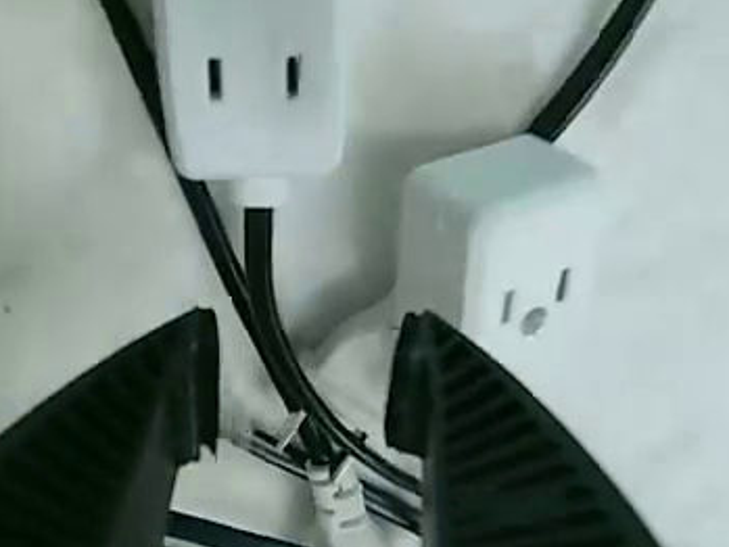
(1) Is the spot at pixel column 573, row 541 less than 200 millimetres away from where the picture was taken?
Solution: Yes
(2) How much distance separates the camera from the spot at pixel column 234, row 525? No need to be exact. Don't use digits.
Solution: Two hundred twenty millimetres
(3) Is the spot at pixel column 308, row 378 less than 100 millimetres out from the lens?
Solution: No
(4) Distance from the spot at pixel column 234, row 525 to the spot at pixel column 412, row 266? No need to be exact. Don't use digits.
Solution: Eighty-four millimetres
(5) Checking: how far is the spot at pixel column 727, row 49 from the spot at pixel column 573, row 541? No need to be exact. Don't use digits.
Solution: One hundred twelve millimetres
